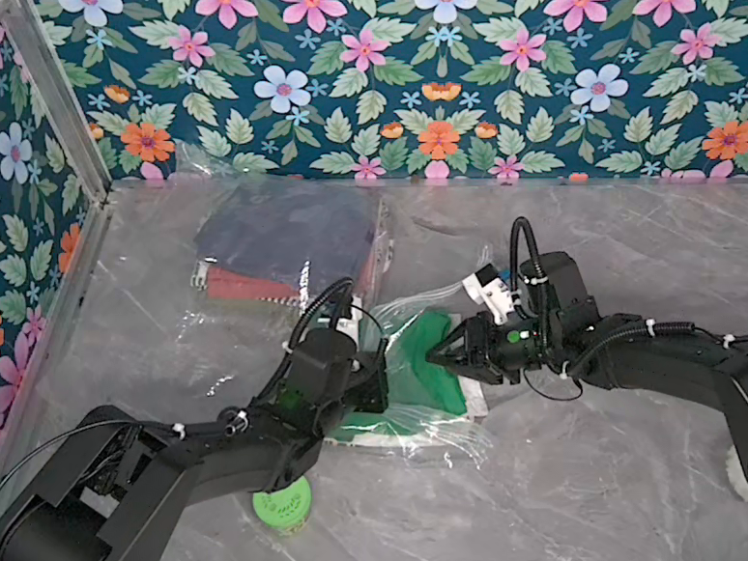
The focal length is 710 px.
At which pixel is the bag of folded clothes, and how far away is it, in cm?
(258, 239), 101.9 cm
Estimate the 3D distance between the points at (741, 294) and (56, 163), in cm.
110.0
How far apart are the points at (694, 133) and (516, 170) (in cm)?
29.9
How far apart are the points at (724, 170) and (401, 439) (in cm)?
77.0
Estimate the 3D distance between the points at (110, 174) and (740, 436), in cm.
109.2
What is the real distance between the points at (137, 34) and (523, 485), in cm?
83.2
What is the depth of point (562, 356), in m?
0.754
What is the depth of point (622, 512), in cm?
87.6
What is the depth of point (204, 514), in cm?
87.3
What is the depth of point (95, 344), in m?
1.035
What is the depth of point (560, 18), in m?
1.031
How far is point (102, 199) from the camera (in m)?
1.242
